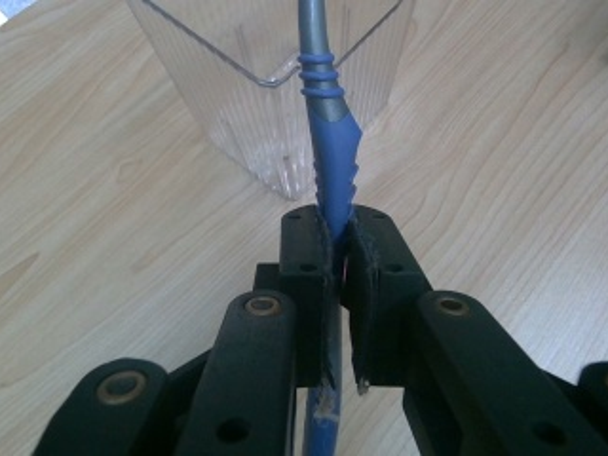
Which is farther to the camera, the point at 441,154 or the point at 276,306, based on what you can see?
the point at 441,154

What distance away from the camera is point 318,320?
8.0 centimetres

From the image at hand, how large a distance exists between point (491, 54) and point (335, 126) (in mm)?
252

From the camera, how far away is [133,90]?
0.947 feet

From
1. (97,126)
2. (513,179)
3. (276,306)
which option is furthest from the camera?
(97,126)

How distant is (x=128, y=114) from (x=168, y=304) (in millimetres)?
139

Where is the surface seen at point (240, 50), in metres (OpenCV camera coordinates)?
(-0.039, -0.108, 0.250)

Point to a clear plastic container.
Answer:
[266, 90]

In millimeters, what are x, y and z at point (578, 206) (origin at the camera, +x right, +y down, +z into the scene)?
(157, -12, 238)

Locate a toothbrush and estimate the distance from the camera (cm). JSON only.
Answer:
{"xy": [333, 158], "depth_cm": 8.8}

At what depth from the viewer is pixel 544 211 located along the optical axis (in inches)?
9.36

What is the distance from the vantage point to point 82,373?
0.216 metres

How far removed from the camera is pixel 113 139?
10.76 inches

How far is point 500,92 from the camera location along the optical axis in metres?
0.271

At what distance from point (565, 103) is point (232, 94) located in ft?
0.716

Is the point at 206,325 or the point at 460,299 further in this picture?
the point at 206,325

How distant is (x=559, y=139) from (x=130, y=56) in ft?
0.979

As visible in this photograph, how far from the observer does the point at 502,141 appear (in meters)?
0.257

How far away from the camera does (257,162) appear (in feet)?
0.752
